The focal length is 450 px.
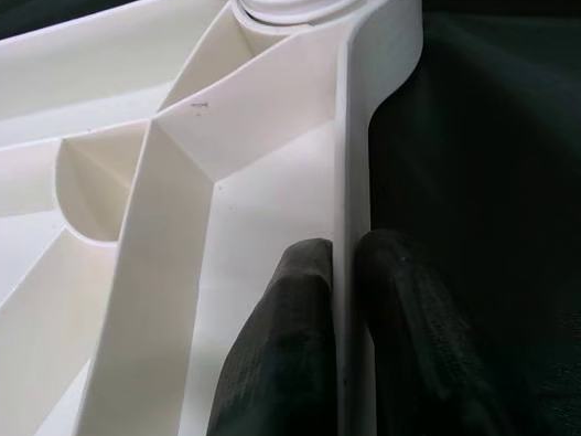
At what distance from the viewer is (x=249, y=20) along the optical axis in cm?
15.4

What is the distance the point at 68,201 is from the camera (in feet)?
0.53

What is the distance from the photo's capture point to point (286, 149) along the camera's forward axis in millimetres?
166

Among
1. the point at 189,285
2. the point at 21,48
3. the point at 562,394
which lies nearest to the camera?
the point at 562,394

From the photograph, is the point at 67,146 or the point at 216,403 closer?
the point at 216,403

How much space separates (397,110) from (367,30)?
4.2 centimetres

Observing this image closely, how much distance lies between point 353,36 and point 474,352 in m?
0.10

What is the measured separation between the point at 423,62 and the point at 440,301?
127 mm

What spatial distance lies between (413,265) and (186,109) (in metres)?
0.11

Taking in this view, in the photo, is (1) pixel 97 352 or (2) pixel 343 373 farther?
(1) pixel 97 352

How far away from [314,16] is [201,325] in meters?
0.10

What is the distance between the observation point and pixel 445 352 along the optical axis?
5.7cm

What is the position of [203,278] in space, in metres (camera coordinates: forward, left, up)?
(0.153, 0.029, -0.021)

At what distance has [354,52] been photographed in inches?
4.98

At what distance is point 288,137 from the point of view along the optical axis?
0.17 metres

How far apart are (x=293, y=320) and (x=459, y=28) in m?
0.15

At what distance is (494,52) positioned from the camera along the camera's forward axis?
0.16 m

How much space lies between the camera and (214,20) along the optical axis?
17.9 cm

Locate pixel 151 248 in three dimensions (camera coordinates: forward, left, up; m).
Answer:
(0.139, 0.042, -0.009)

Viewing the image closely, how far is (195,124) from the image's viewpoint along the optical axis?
159 millimetres

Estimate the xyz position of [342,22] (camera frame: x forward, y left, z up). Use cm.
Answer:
(12.6, -1.5, 5.5)

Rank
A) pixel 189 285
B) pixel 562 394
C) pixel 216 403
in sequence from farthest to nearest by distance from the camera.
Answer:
pixel 189 285 > pixel 562 394 > pixel 216 403

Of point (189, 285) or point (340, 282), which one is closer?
point (340, 282)
